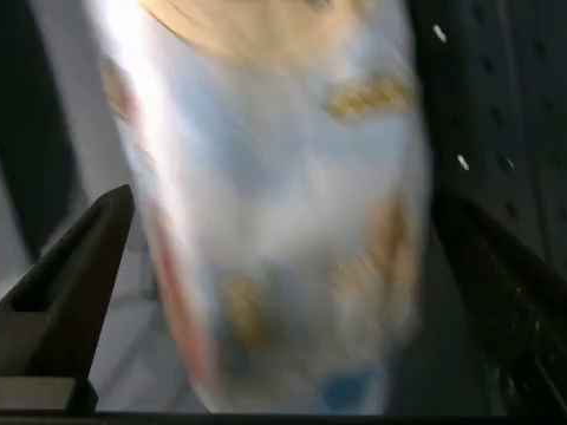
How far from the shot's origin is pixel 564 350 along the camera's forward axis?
0.077 metres

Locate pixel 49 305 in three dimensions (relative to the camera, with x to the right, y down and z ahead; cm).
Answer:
(-5.0, 2.0, 8.1)

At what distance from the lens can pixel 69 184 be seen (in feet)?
0.536

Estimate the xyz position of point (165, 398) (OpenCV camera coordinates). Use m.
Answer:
(-0.058, 0.091, 0.188)

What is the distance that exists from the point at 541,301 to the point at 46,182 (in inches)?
6.83

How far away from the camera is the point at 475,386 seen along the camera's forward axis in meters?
0.264

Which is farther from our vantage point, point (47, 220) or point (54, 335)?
point (47, 220)

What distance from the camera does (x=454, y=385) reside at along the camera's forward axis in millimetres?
258

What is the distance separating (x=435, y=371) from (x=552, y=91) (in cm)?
16.9

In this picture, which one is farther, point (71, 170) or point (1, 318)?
point (71, 170)

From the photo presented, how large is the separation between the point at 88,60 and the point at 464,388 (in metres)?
0.282

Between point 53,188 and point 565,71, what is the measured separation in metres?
0.213

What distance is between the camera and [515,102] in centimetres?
18.0

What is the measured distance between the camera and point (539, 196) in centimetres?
18.2

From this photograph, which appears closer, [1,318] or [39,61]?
[1,318]

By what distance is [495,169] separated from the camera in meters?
0.193

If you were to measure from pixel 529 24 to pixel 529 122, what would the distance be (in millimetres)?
39

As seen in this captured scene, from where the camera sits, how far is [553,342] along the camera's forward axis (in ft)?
0.260

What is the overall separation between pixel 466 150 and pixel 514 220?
3.9 centimetres

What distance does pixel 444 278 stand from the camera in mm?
242

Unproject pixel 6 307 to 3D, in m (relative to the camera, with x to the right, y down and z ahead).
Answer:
(-0.057, 0.019, 0.076)
